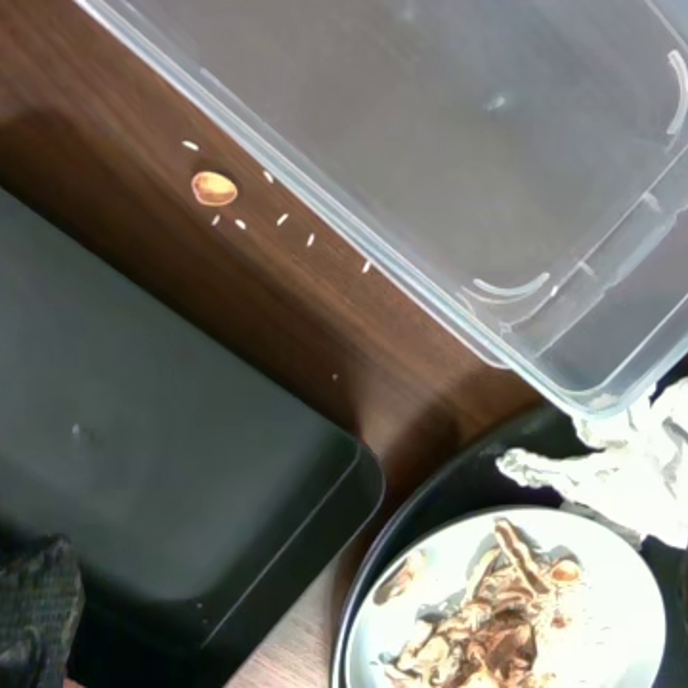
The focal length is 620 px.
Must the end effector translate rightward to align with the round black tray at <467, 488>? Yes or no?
yes
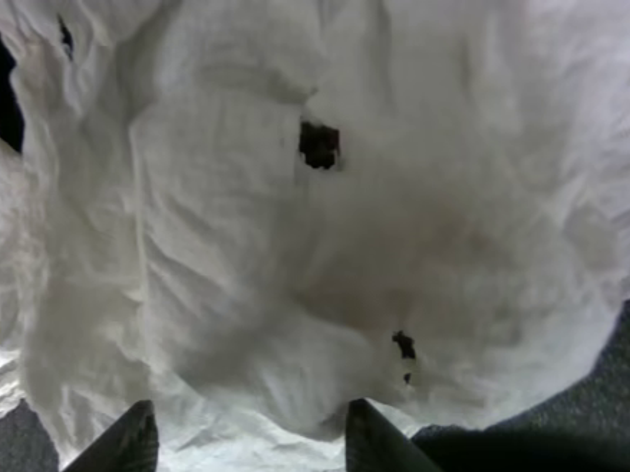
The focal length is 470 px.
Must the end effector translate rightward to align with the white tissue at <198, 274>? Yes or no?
no
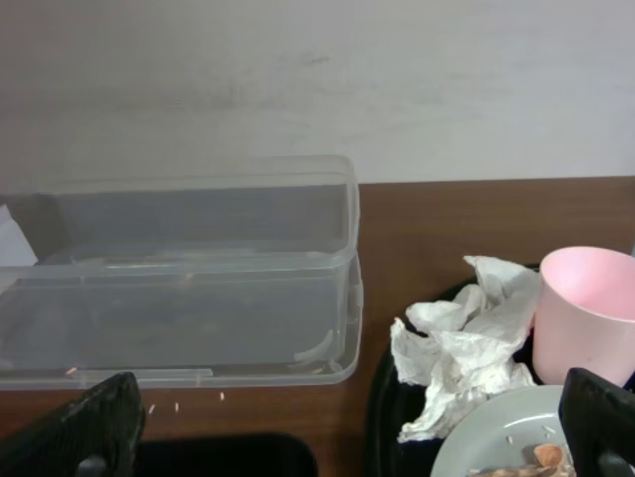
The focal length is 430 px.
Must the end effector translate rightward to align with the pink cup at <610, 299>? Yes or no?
yes
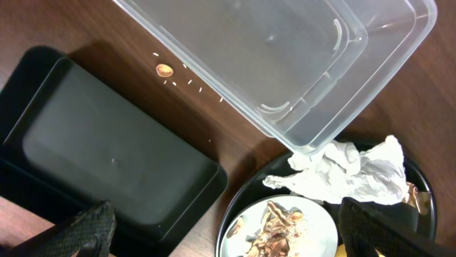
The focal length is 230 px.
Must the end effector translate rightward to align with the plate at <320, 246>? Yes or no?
yes
